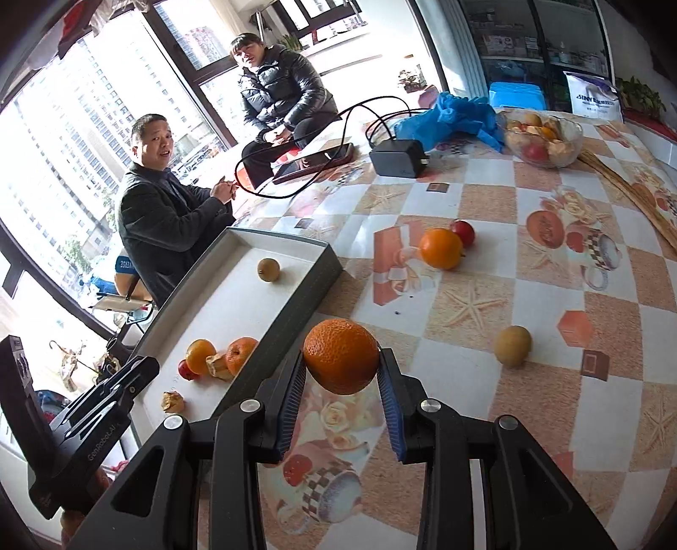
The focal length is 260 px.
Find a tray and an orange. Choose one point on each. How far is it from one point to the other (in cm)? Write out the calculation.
Tray: at (222, 302), depth ≈ 30.3 cm
Orange: at (339, 350), depth ≈ 10.5 cm
Offset in the image plane ≈ 14.8 cm
Depth offset = 30.3 - 10.5 = 19.8 cm
Distance = √(offset in the image plane² + depth offset²) = √(14.8² + 19.8²) = 24.7 cm
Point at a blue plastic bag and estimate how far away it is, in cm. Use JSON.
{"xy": [452, 115], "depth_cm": 27.0}
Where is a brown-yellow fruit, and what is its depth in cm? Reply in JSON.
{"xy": [511, 346], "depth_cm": 13.1}
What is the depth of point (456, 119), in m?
0.293
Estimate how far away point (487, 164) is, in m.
0.267
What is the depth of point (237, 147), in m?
1.666
